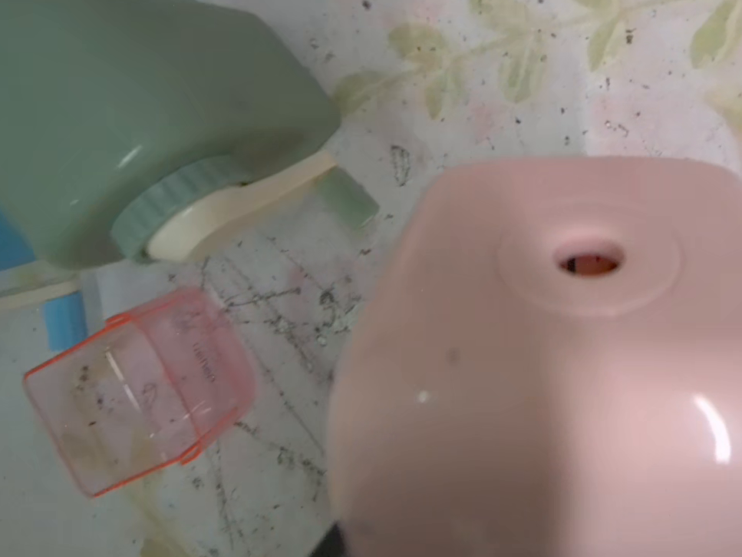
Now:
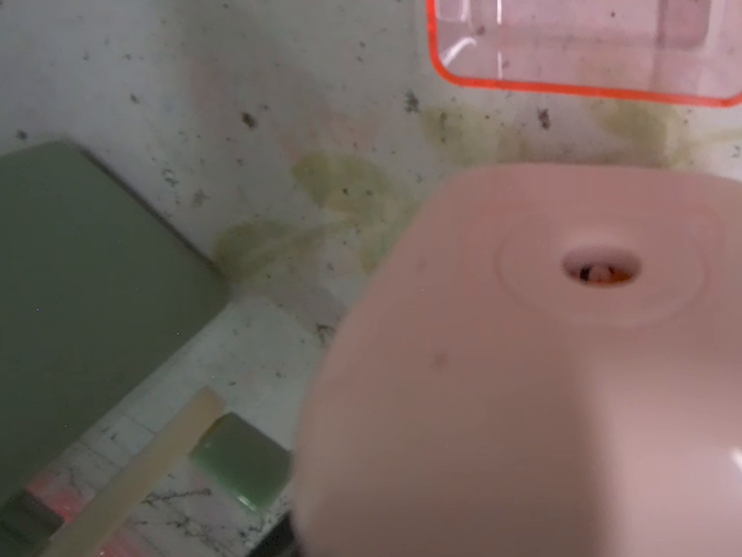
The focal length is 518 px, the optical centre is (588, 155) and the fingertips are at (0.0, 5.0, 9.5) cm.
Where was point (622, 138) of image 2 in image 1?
[586, 7]
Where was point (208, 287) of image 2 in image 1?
[328, 121]
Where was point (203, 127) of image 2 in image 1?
[338, 10]
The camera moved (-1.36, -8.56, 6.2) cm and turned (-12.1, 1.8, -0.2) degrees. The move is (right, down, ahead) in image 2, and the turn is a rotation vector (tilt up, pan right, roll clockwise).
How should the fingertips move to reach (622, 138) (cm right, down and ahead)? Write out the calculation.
In image 1: (586, 7)
Lens distortion: small
Without the rotation = (586, 7) rotated by (12.1, -1.8, 0.2) degrees = (570, -121)
Parallax in y = -121 - 138 = -259 px
Pixels from centre = -121 - 155 = -276 px
Depth = (focal length * move down - pixels from centre * move ahead) / parallax = (518 * (-8.56) - (-276) * 6.2) / (-259) = (-4434.08 - (-1711.2)) / (-259) = -2722.88 / (-259) = 10.5 cm
Right of the camera = (x - centre x) * depth / focal length = (622 - 588) * 10.5 / 518 = 0.7 cm
Down from the camera = (y - centre y) * depth / focal length = (138 - 155) * 10.5 / 518 = -0.3 cm
Offset = (right, down, depth) - fingertips = (0.7, -0.3, 10.5) - (0.0, 5.0, 9.5) = (0.7, -5.3, 1.0) cm
Between the fingers? no
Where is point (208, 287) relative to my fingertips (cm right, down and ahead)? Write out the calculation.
In image 1: (328, 121)
Lens distortion: small
Without the rotation = (328, 121) rotated by (12.1, -1.8, 0.2) degrees = (297, 5)
Parallax in y = 5 - 287 = -282 px
Pixels from centre = 5 - 155 = -150 px
Depth = (focal length * move down - pixels from centre * move ahead) / parallax = (518 * (-8.56) - (-150) * 6.2) / (-282) = (-4434.08 - (-930)) / (-282) = -3504.08 / (-282) = 12.4 cm
Right of the camera ~ -9.1 cm
Down from the camera ~ 3.0 cm
Offset = (right, down, depth) - fingertips = (-9.1, 3.0, 12.4) - (0.0, 5.0, 9.5) = (-9.1, -2.0, 2.9) cm
Between the fingers? no
